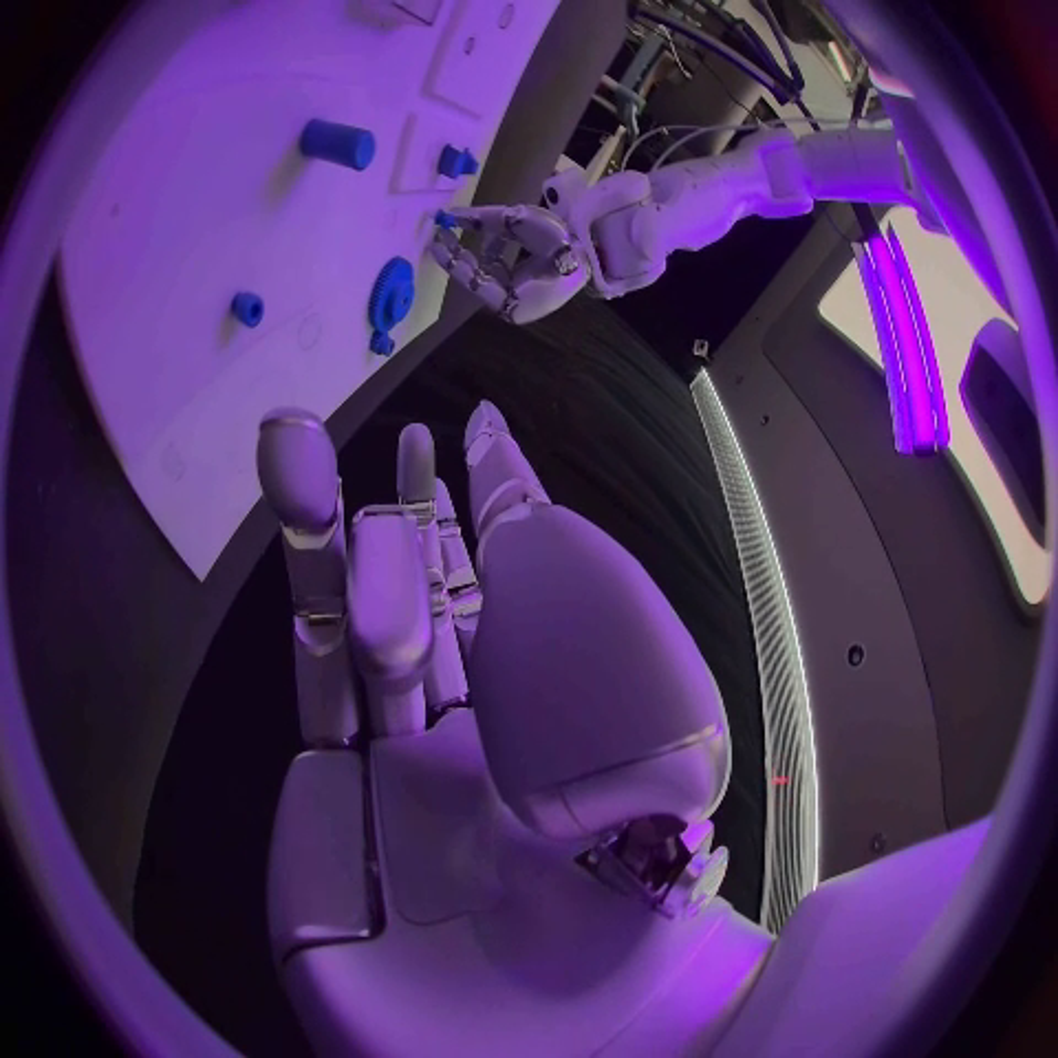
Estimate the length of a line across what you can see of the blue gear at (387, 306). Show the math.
Physical size ≈ 6.2 cm
Edge pixels: (379, 333), (404, 258)
Apparent size = √((404 - 379)² + (333 - 258)²) = 79 px
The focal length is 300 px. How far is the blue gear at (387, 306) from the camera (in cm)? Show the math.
Depth = focal length × physical size / apparent size = 300 × 6.2 / 79 = 23.5 cm
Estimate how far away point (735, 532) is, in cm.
171.8
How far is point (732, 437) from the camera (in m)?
1.954
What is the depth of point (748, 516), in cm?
166.0
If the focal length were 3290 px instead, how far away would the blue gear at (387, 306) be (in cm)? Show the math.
Depth = focal length × physical size / apparent size = 3290 × 6.2 / 79 = 258.2 cm
